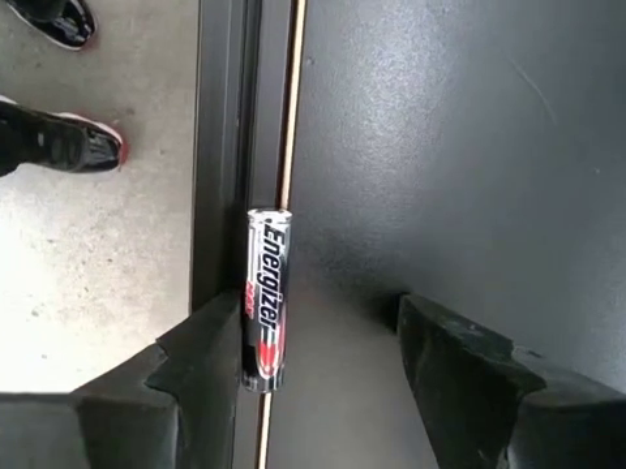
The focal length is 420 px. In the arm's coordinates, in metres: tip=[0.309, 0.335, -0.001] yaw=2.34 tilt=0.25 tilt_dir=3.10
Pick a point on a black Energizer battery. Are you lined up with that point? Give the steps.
Black Energizer battery: pixel (266, 298)
Spot straight below the gripper: (321, 308)
Error right in the image ~ -0.016 m
Error up in the image ~ 0.008 m
Image right, in the arm's axes = (cos(yaw), sin(yaw)) = (cos(2.34), sin(2.34)) = (-0.696, 0.718)
Image up, in the arm's axes = (-sin(yaw), cos(yaw)) = (-0.718, -0.696)
Move = error right * image right + error up * image up = -0.016 * (-0.696, 0.718) + 0.008 * (-0.718, -0.696) = (0.005, -0.017) m
New position = tip + move = (0.309, 0.335) + (0.005, -0.017) = (0.314, 0.318) m
Length of the move = sqrt(0.005**2 + (-0.017)**2) = 0.018 m
Lined up (within 0.02 m)? 0.018 < 0.02, so yes
